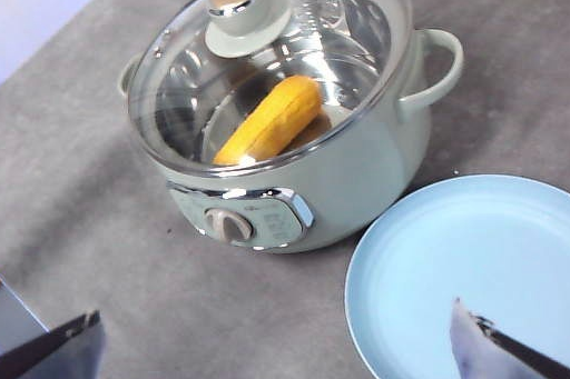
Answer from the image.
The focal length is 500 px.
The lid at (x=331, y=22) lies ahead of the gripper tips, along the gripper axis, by 38.0 cm.
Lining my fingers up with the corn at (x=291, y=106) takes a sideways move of 0.9 cm right.
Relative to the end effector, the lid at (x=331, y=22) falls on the right.
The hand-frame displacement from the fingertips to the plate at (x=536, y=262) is 19.2 cm right, 9.0 cm down and 22.9 cm forward.
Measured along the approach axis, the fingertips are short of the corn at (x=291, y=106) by 33.2 cm.
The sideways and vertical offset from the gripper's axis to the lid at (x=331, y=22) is 4.6 cm right and 8.1 cm up.
